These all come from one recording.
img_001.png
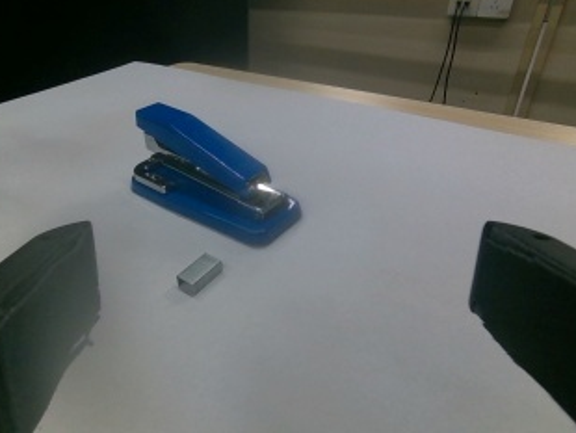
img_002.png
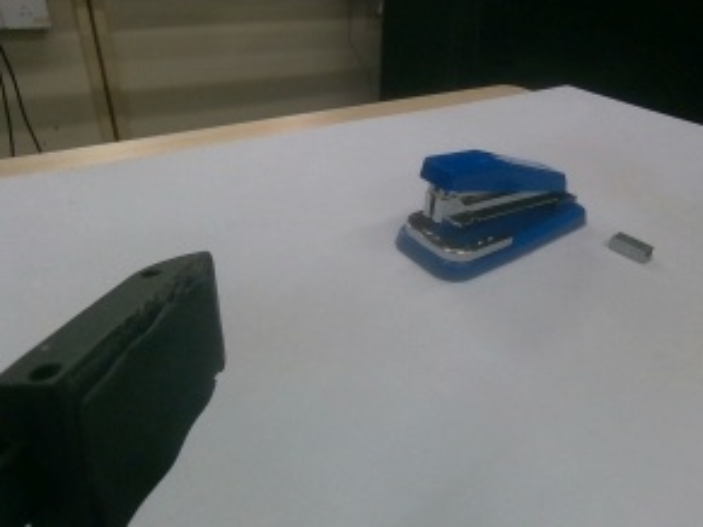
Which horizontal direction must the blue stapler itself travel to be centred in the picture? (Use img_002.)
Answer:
left
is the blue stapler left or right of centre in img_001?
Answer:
left
